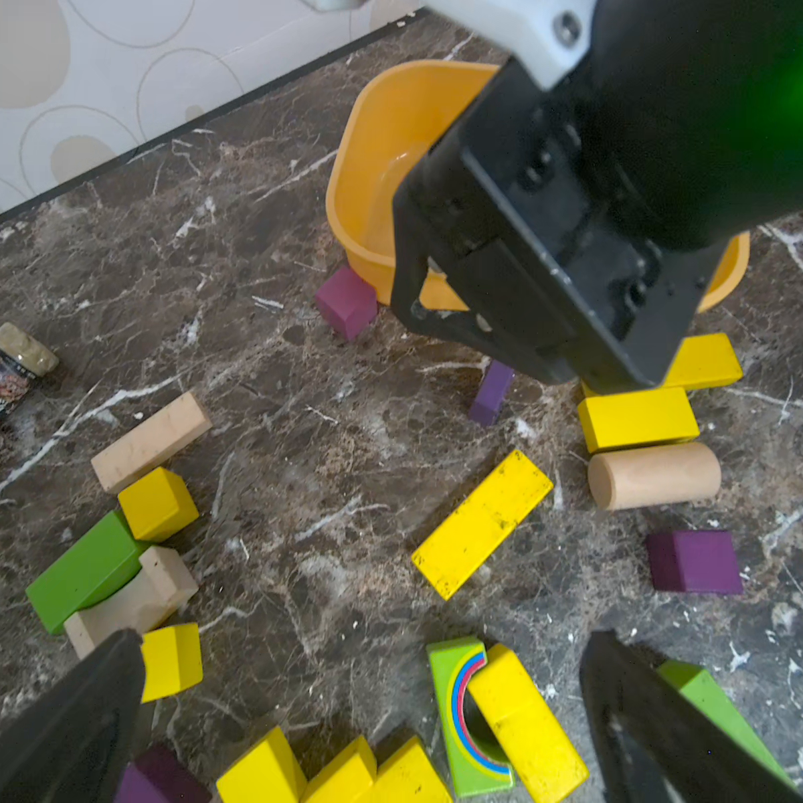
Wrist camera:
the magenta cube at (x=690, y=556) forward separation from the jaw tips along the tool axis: 0.111 m
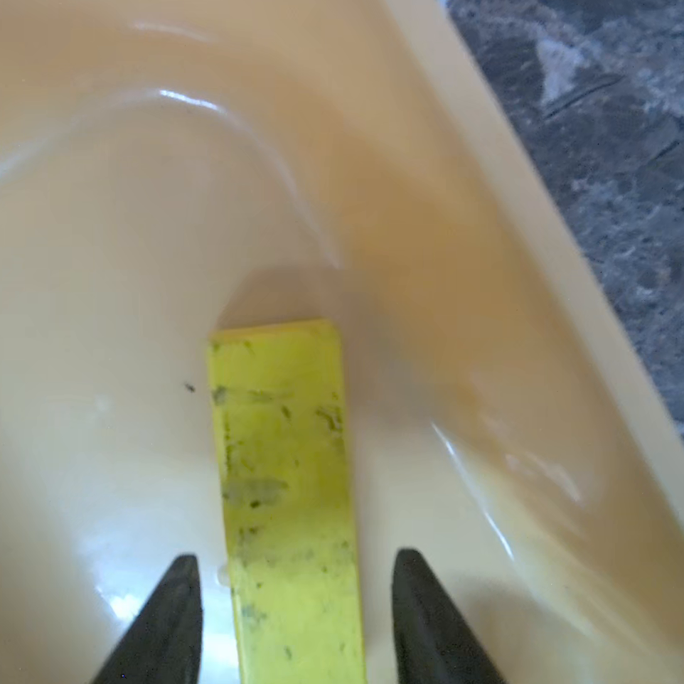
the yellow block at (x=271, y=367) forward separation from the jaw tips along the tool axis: 0.026 m
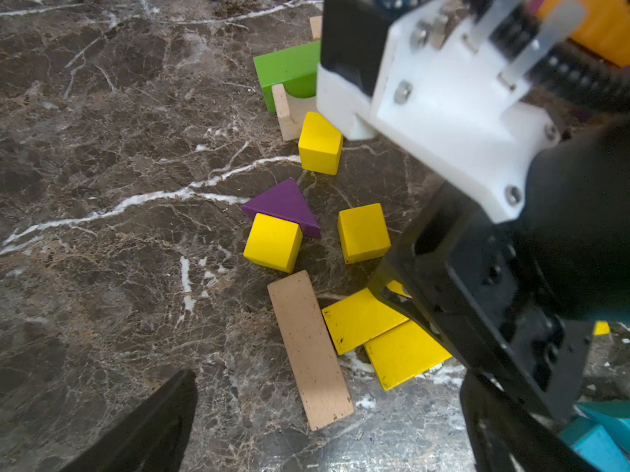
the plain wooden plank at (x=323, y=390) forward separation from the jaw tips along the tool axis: 0.045 m
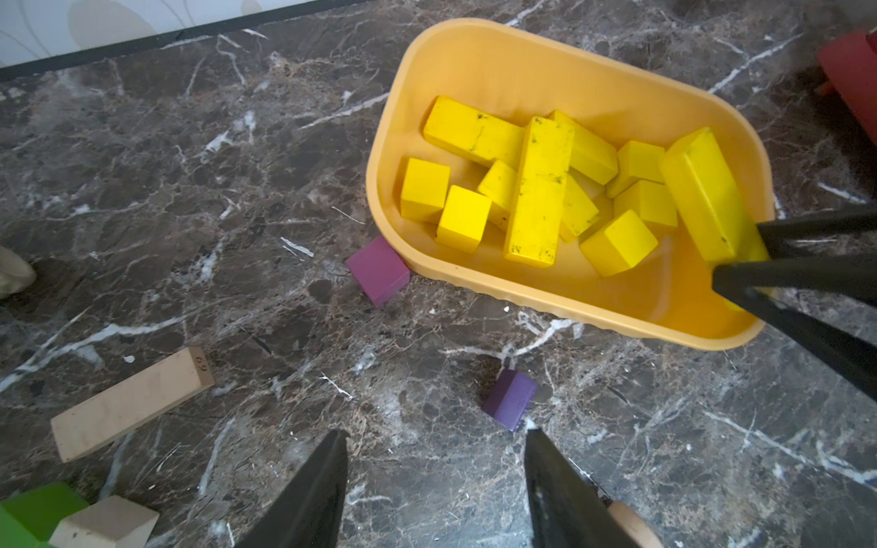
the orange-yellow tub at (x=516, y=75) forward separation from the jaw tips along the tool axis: 0.196 m
